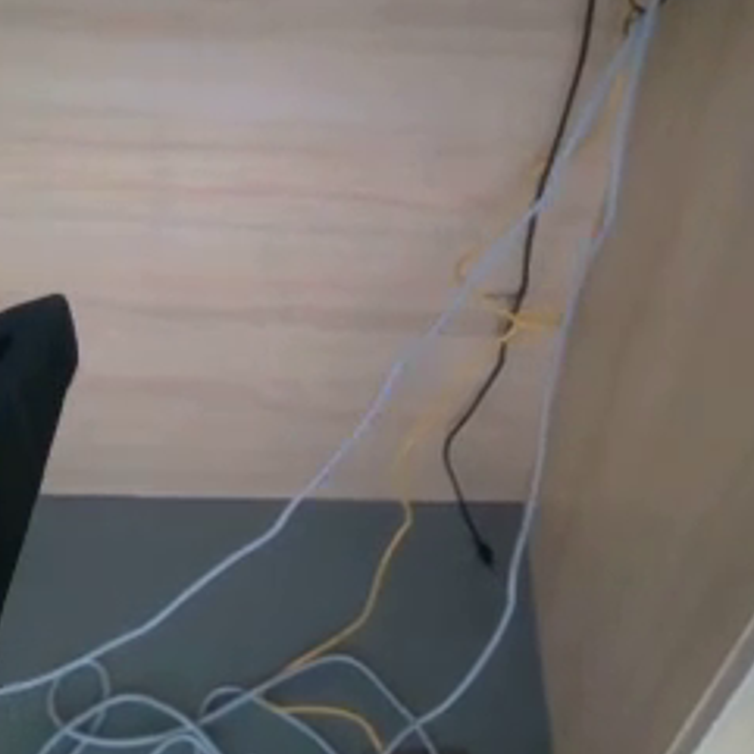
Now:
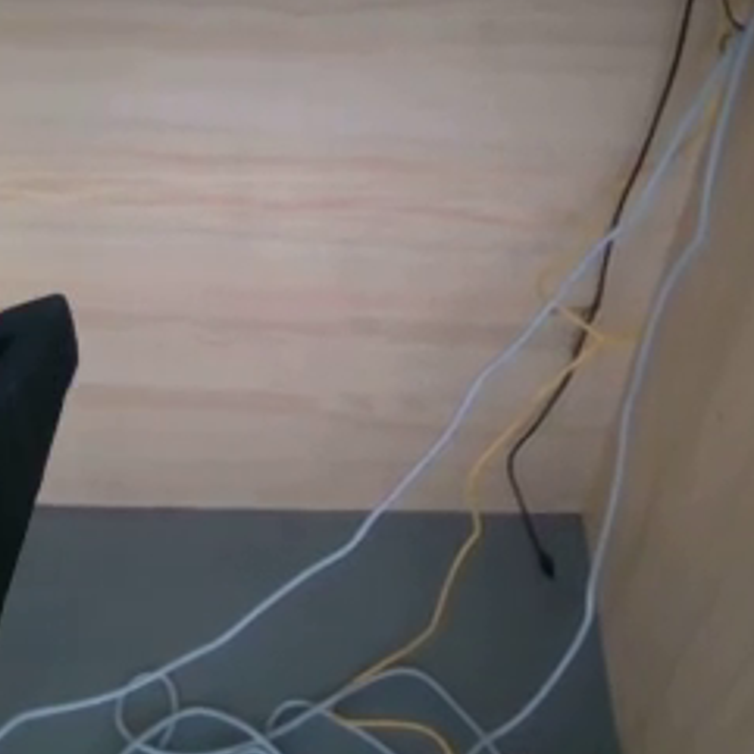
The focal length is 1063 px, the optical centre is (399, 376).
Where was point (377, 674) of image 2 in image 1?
[309, 661]
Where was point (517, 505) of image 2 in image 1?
[453, 493]
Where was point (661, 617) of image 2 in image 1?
[584, 602]
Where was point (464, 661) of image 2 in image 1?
[395, 648]
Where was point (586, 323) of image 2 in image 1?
[510, 310]
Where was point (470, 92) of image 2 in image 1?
[383, 76]
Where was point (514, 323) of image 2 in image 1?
[442, 310]
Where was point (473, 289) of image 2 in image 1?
[399, 275]
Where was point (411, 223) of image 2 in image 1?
[332, 209]
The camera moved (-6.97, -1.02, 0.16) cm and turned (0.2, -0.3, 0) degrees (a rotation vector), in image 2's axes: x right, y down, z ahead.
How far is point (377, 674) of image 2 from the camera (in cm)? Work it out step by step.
Same point in image 1: (309, 661)
Lens distortion: small
Corrected for the turn = (309, 661) rotated by (-0.2, 0.3, 0) degrees = (315, 665)
Parallax in x = 315 - 377 = -62 px
Pixels from centre = 315 - 399 = -84 px
Depth = (focal length * move right - pixels from centre * move ahead) / parallax = (1063 * (-6.97) - (-84) * 0.16) / (-62) = (-7409.11 - (-13.44)) / (-62) = -7395.67 / (-62) = 119.3 cm
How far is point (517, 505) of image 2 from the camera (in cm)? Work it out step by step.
Same point in image 1: (453, 493)
Lens distortion: small
Corrected for the turn = (453, 493) rotated by (-0.2, 0.3, 0) degrees = (459, 497)
Parallax in x = 459 - 517 = -58 px
Pixels from centre = 459 - 399 = 60 px
Depth = (focal length * move right - pixels from centre * move ahead) / parallax = (1063 * (-6.97) - 60 * 0.16) / (-58) = (-7409.11 - 9.6) / (-58) = -7418.71 / (-58) = 127.9 cm
